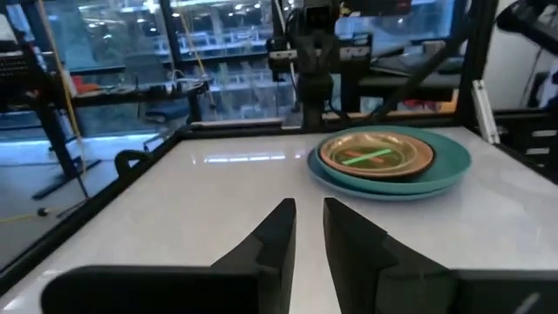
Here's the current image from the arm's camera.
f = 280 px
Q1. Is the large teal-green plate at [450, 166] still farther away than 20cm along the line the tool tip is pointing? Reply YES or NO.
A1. YES

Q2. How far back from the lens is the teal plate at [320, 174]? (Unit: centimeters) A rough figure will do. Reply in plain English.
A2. 46cm.

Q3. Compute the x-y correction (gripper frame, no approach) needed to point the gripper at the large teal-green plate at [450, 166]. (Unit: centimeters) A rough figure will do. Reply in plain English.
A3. Move the gripper 25cm right and 10cm down.

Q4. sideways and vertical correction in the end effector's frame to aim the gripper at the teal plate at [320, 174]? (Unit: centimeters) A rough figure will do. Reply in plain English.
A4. Shift 5cm right and 13cm down.

